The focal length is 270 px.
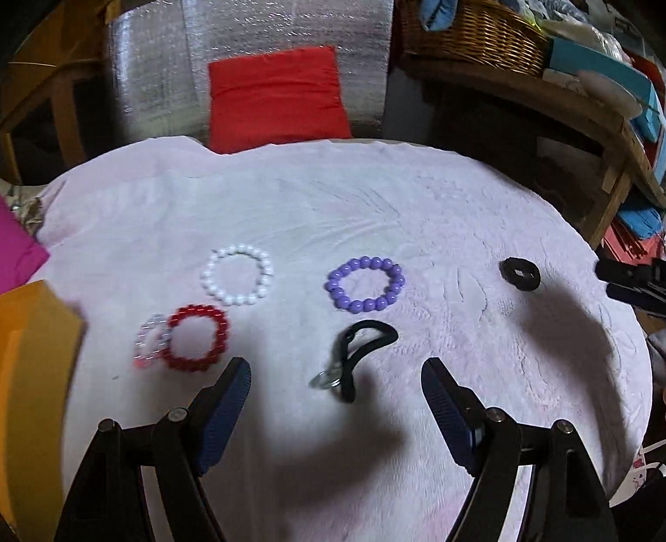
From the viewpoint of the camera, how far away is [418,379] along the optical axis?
0.155 metres

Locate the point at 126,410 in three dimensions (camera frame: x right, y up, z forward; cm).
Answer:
(-14.9, -9.6, 12.8)

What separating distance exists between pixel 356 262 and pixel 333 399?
0.377 ft

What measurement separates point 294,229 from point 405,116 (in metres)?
0.918

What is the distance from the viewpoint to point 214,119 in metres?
0.614

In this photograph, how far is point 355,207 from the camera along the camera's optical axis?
30.5 cm

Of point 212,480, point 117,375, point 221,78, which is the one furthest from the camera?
point 221,78

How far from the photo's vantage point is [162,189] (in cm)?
36.8

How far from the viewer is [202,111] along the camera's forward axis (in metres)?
0.732

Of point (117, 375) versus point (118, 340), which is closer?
point (117, 375)

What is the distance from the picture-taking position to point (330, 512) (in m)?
0.096

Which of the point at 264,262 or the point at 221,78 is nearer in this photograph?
the point at 264,262

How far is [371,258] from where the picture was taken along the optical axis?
0.771ft

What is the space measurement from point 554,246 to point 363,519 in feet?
1.301

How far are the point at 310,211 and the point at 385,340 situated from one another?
7.04 inches

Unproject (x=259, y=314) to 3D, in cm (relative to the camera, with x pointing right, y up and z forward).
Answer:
(-5.5, -3.2, 19.1)

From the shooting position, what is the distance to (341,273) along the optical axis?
0.711ft
